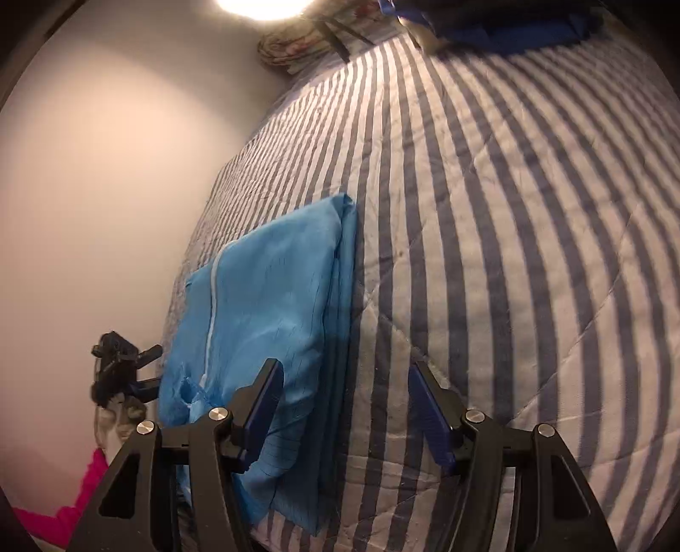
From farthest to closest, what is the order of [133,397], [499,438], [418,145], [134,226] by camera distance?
1. [134,226]
2. [133,397]
3. [418,145]
4. [499,438]

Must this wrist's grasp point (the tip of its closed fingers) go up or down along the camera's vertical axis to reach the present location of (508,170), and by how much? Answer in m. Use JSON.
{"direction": "up", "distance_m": 0.121}

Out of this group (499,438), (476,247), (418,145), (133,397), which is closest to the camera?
(499,438)

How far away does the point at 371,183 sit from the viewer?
0.223 m

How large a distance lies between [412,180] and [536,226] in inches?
4.26

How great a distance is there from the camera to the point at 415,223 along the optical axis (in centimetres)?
17.8

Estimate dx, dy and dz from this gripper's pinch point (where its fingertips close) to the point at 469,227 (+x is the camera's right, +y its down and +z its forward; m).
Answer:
(0.080, -0.078, 0.023)

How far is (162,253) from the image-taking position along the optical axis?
53.0 centimetres

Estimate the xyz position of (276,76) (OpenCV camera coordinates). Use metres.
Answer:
(-0.297, -0.950, 0.828)

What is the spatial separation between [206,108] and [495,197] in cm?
89.1

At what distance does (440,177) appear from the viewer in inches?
7.01

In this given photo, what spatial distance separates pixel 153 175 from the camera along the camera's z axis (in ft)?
1.633

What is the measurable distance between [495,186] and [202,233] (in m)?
0.629

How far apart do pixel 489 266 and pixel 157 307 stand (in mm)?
653

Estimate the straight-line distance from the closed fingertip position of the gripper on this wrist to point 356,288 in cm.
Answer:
7.1

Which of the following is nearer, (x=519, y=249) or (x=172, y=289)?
(x=519, y=249)

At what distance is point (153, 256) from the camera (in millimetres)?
510

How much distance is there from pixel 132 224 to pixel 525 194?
72.1cm

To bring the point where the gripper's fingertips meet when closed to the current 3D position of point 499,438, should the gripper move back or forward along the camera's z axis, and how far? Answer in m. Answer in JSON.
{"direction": "back", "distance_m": 0.066}

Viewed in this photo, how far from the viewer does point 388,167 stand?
219mm

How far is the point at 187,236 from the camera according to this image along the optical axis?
0.584 meters

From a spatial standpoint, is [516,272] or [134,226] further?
[134,226]

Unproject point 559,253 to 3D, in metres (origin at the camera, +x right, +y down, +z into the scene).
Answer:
(0.119, -0.021, 0.107)

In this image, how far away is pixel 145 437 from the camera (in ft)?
0.190

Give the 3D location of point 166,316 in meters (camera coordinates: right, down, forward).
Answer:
(-0.431, 0.060, 0.528)

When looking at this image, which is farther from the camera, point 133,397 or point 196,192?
point 196,192
